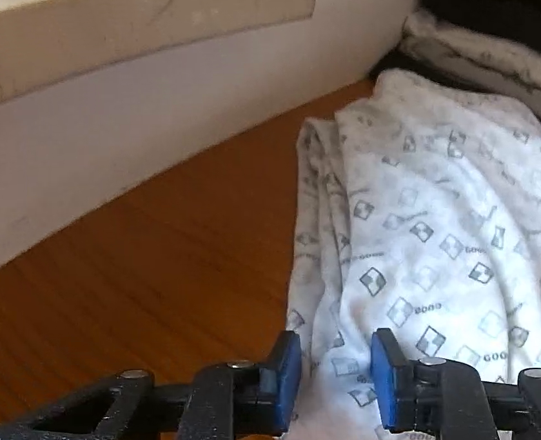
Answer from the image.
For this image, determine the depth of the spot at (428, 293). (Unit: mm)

The camera is 167 mm from the spot at (428, 293).

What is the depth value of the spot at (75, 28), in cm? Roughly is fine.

About 13 cm from the camera.

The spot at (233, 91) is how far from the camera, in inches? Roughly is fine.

Maybe 11 in.

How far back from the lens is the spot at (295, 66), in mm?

That's 336 mm.

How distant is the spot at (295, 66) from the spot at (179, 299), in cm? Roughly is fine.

~21 cm

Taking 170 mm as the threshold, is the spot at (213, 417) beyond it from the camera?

no

